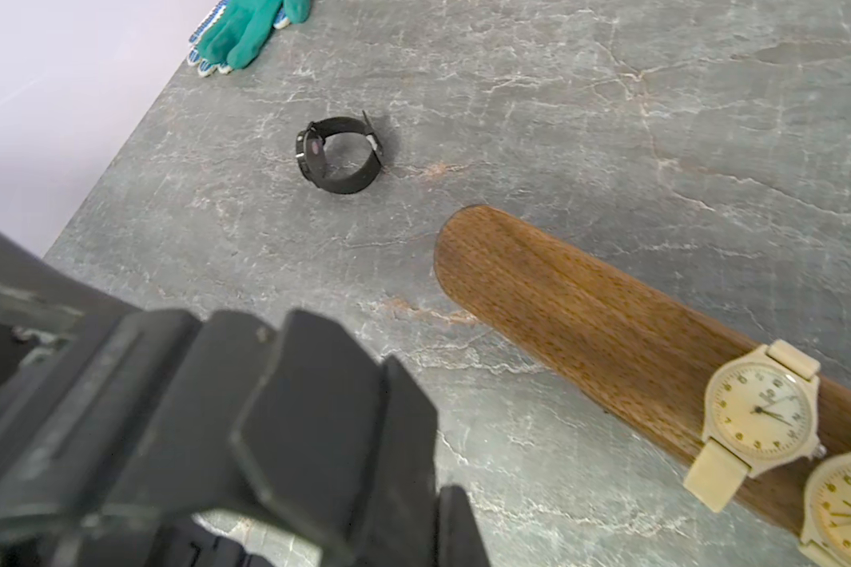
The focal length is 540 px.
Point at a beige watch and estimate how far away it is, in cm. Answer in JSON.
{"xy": [758, 407], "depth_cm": 18.0}
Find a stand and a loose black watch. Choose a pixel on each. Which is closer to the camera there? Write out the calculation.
Stand: pixel (593, 324), depth ≈ 22.3 cm
Loose black watch: pixel (338, 156), depth ≈ 45.4 cm
Compare the depths: 22.3 < 45.4
Closer to the camera: stand
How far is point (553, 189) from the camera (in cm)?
35.2
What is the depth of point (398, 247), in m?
0.387
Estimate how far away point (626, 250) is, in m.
0.314
